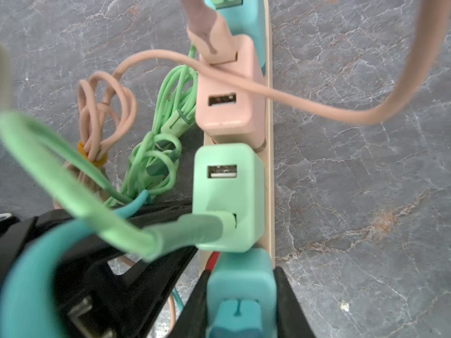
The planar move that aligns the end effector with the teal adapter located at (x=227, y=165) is 5 mm left and 54 mm up.
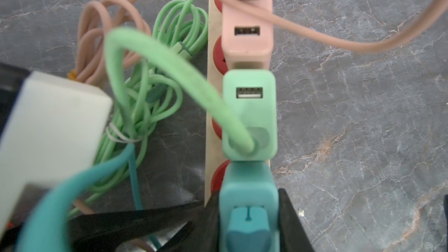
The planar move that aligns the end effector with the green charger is 0 mm right and 57 mm up.
